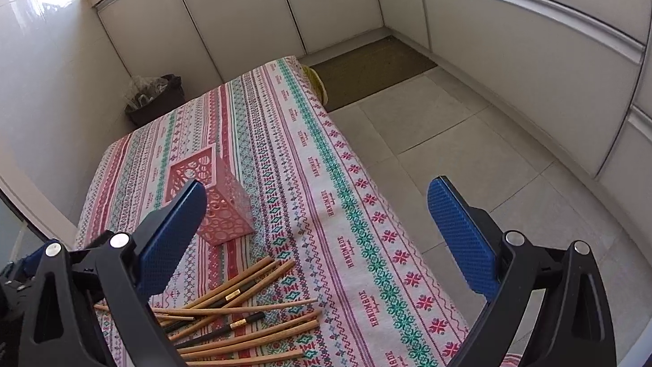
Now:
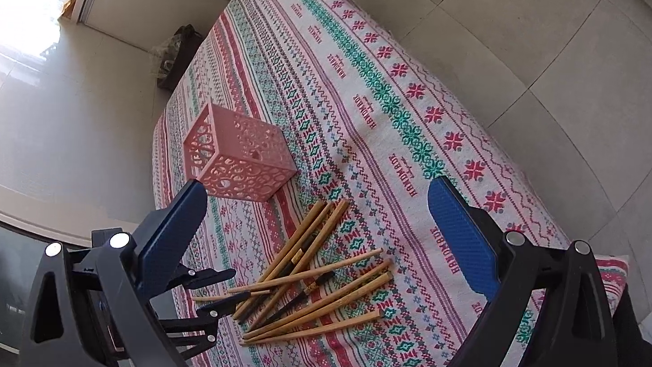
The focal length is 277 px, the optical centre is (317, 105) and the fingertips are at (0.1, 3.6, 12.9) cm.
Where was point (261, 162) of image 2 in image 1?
[235, 209]
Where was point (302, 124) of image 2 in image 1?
[270, 198]
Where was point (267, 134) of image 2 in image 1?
[240, 194]
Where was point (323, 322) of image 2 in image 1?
[241, 355]
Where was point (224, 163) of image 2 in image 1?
[211, 195]
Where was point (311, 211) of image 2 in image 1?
[258, 263]
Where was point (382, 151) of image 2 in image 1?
[332, 233]
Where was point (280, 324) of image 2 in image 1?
[192, 350]
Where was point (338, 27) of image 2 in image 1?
[323, 140]
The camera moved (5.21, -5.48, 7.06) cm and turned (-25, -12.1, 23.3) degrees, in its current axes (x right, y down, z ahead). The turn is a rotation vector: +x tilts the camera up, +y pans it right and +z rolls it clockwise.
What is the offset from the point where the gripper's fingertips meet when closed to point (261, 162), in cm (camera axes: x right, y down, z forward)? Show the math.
Same point in image 1: (235, 209)
Lens distortion: too large to triangulate
Depth by eye ≈ 25.7 cm
Right of the camera ≈ -5.3 cm
Down from the camera ≈ 5.4 cm
Offset = (right, down, depth) − fingertips = (-5.3, 5.4, 25.7) − (0.1, 3.6, 12.9) = (-5.4, 1.8, 12.8) cm
If I closed now, would that point be between the fingertips? no
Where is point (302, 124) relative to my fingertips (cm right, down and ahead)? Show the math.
Same point in image 1: (270, 198)
Lens distortion: too large to triangulate
Depth by eye ≈ 30.8 cm
Right of the camera = (x − centre x) × depth / focal length = (302 − 317) × 30.8 / 277 = -1.7 cm
Down from the camera = (y − centre y) × depth / focal length = (124 − 105) × 30.8 / 277 = 2.1 cm
Offset = (right, down, depth) − fingertips = (-1.7, 2.1, 30.8) − (0.1, 3.6, 12.9) = (-1.8, -1.5, 17.9) cm
If I closed now, would that point be between the fingertips? no
